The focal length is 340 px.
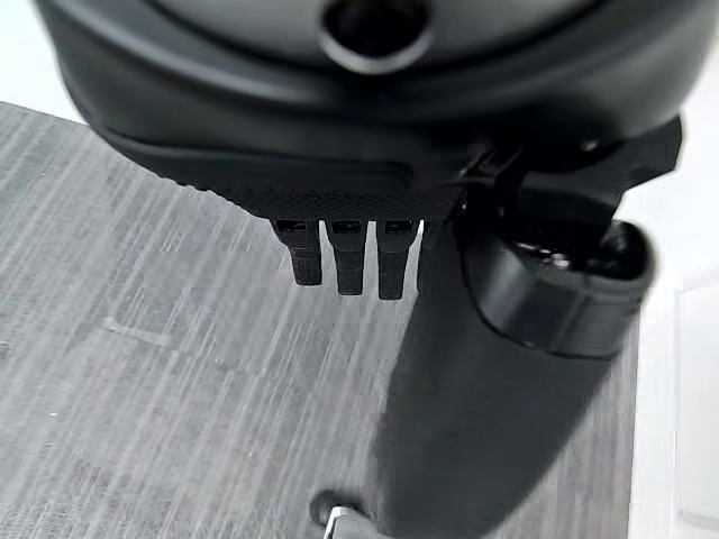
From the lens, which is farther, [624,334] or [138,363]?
[138,363]

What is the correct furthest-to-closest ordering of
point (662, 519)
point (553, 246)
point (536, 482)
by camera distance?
point (662, 519), point (536, 482), point (553, 246)

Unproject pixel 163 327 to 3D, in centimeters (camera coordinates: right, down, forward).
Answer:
(-40.0, 8.4, 64.4)

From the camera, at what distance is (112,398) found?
0.604 m

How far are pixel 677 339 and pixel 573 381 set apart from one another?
821 mm

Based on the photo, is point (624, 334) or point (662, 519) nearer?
point (624, 334)

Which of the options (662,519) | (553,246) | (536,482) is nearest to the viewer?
(553,246)

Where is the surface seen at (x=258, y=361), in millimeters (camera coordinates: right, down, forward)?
(-219, 147, 639)

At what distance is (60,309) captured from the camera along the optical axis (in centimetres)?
63.3

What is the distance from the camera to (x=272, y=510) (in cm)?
57.3

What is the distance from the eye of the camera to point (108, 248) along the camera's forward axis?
2.211 feet

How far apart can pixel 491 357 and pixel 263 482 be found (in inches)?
25.60

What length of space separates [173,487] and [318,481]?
0.791 feet

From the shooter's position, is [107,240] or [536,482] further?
[107,240]

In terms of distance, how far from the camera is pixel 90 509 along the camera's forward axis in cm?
55.4

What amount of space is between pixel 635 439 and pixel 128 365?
950mm

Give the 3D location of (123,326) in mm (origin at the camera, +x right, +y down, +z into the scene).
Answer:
(-470, 81, 636)

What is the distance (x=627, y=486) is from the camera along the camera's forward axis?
61.8 centimetres

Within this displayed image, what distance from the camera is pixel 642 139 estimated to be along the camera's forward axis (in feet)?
0.184

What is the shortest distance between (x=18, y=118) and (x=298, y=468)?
961 millimetres

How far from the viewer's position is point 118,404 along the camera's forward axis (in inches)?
23.69

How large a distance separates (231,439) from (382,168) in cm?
66.5

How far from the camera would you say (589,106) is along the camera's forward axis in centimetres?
5.1
